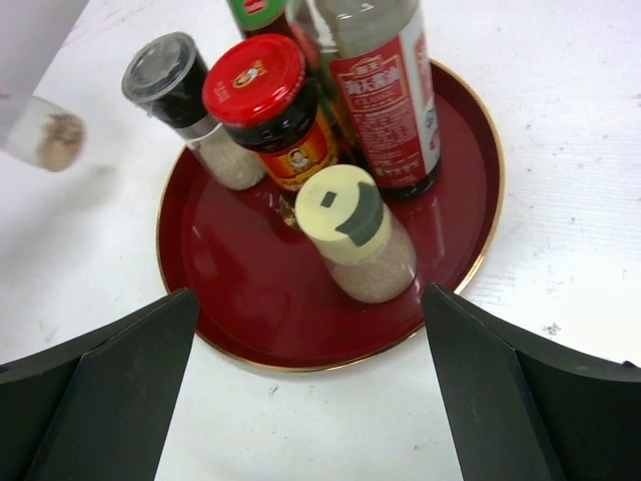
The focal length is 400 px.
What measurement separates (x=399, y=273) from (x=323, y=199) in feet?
0.28

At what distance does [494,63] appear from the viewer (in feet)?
1.13

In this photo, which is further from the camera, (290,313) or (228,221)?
(228,221)

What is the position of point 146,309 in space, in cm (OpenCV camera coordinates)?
(-5.3, 2.0, 11.8)

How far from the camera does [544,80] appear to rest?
0.32 m

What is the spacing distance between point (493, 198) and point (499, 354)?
221 mm

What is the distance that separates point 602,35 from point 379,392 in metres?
0.34

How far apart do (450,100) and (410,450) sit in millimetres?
273

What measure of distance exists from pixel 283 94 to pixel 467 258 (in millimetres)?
168

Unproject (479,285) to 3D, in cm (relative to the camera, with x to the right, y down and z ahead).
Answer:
(11.1, 2.9, 27.8)

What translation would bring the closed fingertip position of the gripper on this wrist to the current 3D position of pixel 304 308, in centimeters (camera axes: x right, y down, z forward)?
(-0.9, 3.1, 16.2)

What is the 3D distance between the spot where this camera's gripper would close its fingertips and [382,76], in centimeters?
12.0

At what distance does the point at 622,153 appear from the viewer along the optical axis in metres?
0.28

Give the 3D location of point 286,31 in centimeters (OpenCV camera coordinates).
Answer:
(-2.4, -14.5, 26.7)

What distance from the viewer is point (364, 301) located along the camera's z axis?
0.946 feet

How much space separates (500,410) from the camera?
0.08 m

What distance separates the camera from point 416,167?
27.6 centimetres

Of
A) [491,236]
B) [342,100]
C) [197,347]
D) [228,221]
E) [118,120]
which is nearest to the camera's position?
[342,100]

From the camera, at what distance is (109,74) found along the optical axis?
1.791 feet

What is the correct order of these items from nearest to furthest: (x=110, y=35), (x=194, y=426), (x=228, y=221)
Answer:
(x=194, y=426) → (x=228, y=221) → (x=110, y=35)

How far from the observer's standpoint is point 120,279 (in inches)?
15.46

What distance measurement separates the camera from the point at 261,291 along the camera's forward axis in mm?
330

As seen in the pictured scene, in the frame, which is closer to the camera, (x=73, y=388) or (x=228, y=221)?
(x=73, y=388)

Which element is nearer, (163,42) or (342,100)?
(342,100)

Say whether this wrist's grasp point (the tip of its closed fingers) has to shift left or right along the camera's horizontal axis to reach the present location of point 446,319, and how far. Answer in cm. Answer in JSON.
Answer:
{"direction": "right", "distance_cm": 4.3}

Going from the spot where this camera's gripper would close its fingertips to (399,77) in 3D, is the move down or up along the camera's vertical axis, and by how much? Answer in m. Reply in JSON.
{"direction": "up", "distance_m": 0.105}

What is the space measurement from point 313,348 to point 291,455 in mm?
75
